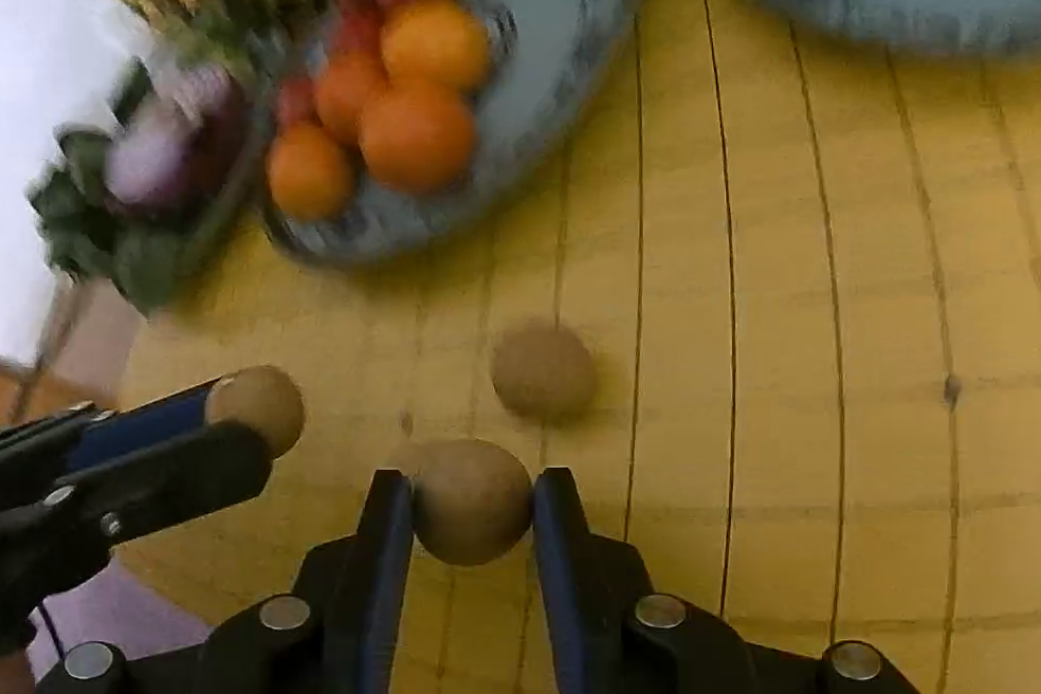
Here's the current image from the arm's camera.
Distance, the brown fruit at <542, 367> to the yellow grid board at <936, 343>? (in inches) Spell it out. three inches
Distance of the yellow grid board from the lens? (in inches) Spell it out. four inches
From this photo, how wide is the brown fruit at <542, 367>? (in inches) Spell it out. one inch
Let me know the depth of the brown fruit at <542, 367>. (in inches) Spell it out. six inches
